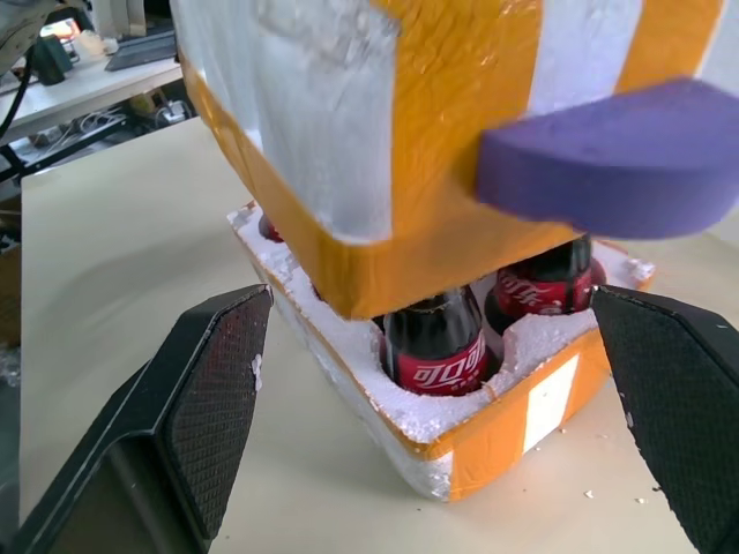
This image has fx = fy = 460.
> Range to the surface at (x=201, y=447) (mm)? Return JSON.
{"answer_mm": 66}
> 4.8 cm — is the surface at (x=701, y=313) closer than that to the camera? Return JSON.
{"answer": false}
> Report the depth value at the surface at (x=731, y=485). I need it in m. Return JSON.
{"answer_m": 0.063}
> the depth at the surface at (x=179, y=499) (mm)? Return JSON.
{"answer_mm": 62}
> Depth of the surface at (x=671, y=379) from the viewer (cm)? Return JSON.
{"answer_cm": 7.5}
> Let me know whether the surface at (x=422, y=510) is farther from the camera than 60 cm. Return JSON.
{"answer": false}
